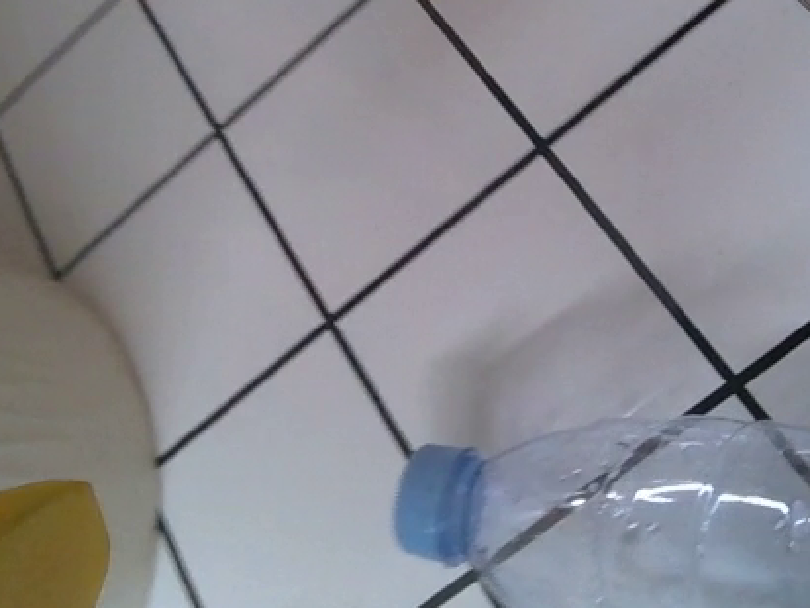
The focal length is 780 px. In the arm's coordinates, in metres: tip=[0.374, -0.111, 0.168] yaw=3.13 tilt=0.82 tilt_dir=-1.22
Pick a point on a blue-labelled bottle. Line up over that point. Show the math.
Blue-labelled bottle: pixel (681, 556)
Where the gripper would land: (639, 488)
Gap right in the image ≈ 0.009 m
Gap up in the image ≈ -0.015 m
Image right, in the arm's axes = (cos(yaw), sin(yaw)) = (cos(3.13), sin(3.13)) = (-1.000, 0.012)
Image up, in the arm's axes = (-sin(yaw), cos(yaw)) = (-0.012, -1.000)
Move = gap right × image right + gap up × image up = 0.009 × (-1.000, 0.012) + (-0.015) × (-0.012, -1.000) = (-0.009, 0.015) m
Target = tip + move = (0.374, -0.111) + (-0.009, 0.015) = (0.365, -0.096) m
Length of the move = √((-0.009)² + 0.015²) = 0.017 m
Lined up before the move (within 0.02 m)? 0.017 < 0.02, so yes
